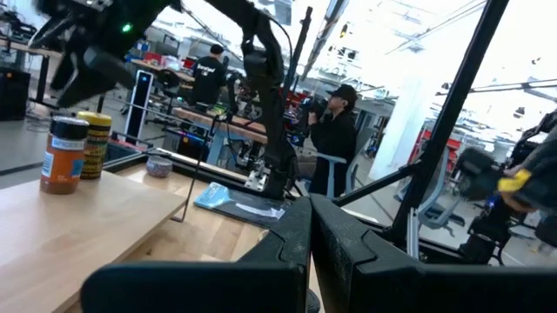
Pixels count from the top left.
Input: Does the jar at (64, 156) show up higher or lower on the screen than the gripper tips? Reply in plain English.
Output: The jar at (64, 156) is higher in the 2D image.
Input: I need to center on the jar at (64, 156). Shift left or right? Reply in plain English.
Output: Relative to my fingers, the jar at (64, 156) is on my left.
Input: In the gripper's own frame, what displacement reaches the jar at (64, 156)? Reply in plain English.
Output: The TCP reaches the jar at (64, 156) after a tool-frame translation of 311 mm left, 73 mm down and 268 mm forward.
